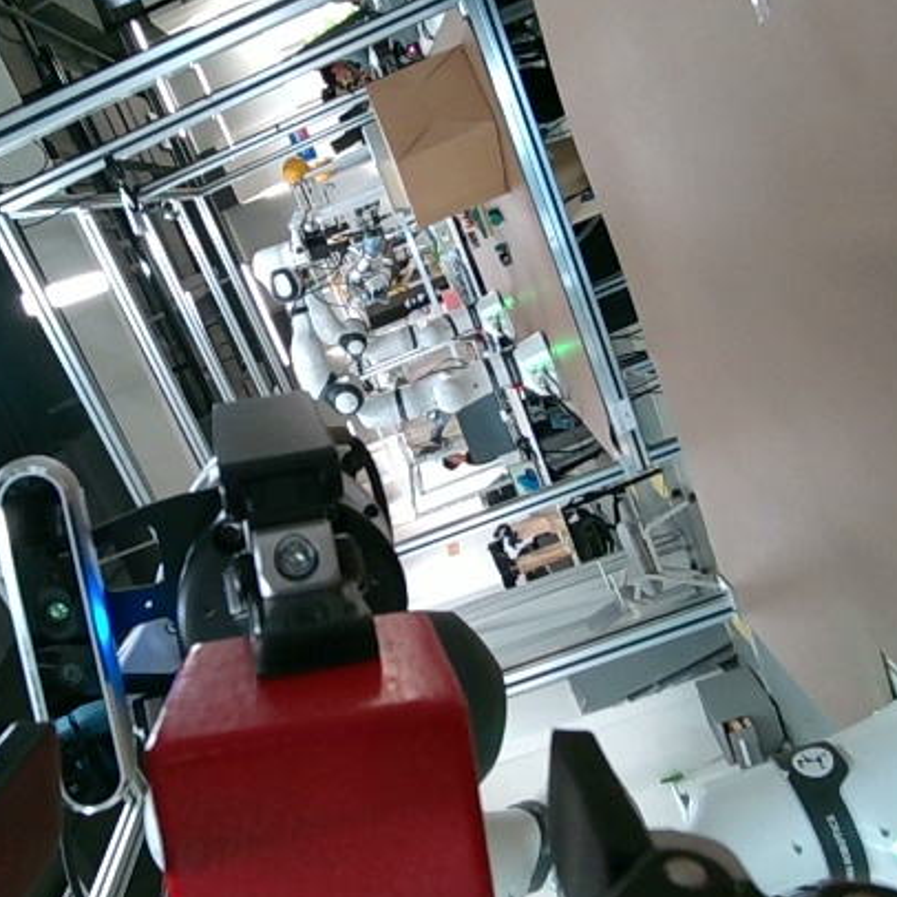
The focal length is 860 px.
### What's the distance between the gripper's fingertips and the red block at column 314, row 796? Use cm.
about 3.4 cm

